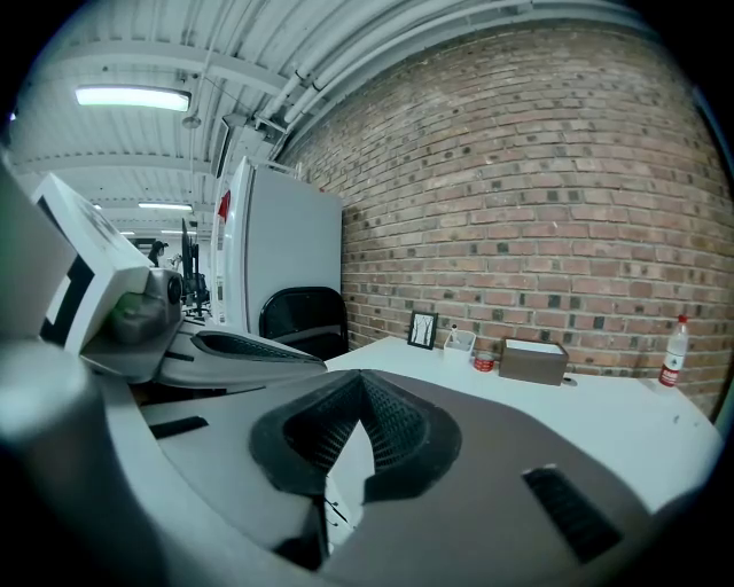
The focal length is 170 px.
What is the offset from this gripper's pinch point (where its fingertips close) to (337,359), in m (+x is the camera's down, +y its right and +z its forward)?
(0.203, -0.090, 0.473)

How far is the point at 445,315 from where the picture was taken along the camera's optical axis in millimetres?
646

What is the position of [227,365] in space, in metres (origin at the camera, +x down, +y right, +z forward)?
(0.038, -0.067, 0.067)

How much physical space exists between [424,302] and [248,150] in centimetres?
251.3

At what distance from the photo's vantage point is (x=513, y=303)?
48.0cm

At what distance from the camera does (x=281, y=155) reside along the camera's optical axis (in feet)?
5.809

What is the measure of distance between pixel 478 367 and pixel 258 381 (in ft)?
1.996

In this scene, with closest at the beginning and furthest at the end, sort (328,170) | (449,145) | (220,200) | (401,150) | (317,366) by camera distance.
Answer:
(317,366), (449,145), (401,150), (220,200), (328,170)

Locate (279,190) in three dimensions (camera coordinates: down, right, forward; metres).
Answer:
(-0.416, -0.371, 0.648)

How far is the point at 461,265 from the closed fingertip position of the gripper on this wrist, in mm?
629

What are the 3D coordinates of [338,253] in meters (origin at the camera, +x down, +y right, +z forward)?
(-0.179, -0.142, 0.923)

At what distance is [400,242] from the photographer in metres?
0.771

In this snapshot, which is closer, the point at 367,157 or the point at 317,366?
the point at 317,366

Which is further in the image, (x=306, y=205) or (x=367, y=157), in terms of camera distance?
(x=367, y=157)

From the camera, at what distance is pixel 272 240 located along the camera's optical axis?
651 mm

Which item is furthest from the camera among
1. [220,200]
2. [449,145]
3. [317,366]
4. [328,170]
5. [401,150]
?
[328,170]

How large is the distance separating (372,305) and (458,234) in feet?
1.734

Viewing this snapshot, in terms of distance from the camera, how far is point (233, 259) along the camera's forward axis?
21.77 inches

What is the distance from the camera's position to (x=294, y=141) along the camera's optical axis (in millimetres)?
1547

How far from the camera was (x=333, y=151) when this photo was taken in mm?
1085

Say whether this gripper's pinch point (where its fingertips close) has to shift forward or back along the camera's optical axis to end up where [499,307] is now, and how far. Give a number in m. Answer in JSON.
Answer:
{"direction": "forward", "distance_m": 0.405}

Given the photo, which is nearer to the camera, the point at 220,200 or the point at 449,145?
the point at 449,145

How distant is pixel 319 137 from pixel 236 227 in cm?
128.9

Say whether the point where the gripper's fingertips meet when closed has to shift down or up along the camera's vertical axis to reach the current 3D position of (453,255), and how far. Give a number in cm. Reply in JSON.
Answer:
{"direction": "up", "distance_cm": 17.5}

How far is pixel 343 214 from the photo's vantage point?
3.353 feet

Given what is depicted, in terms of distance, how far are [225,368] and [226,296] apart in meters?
0.914

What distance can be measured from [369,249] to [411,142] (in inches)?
23.00
